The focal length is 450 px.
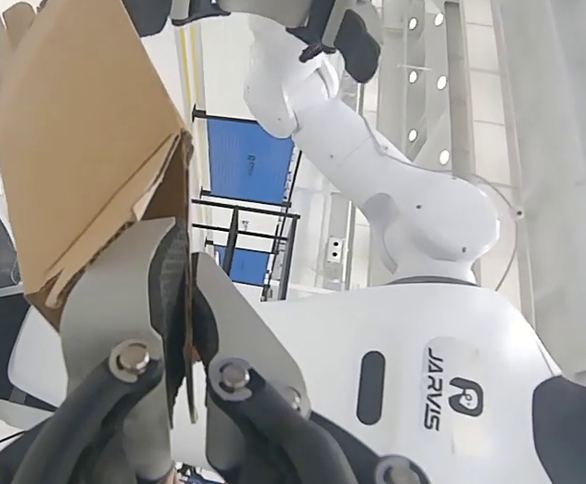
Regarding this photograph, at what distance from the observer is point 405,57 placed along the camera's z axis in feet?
20.514

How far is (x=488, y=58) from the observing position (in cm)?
547.8

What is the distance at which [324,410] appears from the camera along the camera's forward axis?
0.442 metres

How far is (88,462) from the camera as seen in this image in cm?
6.8

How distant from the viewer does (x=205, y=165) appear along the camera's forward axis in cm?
469.1

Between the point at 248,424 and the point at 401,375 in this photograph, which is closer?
the point at 248,424

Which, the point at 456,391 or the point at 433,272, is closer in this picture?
the point at 456,391

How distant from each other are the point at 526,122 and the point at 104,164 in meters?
5.820

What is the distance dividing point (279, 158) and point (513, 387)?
160.93 inches

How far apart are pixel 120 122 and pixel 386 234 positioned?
53.9 centimetres

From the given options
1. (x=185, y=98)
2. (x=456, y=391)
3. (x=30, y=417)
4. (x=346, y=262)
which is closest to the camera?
(x=456, y=391)

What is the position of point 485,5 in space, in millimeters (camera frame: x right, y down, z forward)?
(2161, -2688, 5585)

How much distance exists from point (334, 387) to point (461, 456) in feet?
0.391

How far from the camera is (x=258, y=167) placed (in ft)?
14.960

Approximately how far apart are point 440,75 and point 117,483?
21.593ft

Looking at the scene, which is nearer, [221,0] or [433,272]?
[221,0]

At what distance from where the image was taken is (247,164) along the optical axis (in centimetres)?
456.2

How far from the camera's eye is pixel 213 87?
4.056m

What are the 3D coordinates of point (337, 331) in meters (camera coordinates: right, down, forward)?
(0.045, 0.094, 0.485)

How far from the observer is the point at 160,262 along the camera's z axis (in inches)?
4.09

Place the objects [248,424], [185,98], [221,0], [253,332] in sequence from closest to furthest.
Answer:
[248,424], [253,332], [221,0], [185,98]

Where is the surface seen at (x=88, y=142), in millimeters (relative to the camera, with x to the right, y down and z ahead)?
(-51, -26, 106)

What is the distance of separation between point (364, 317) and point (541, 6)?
5.823 metres
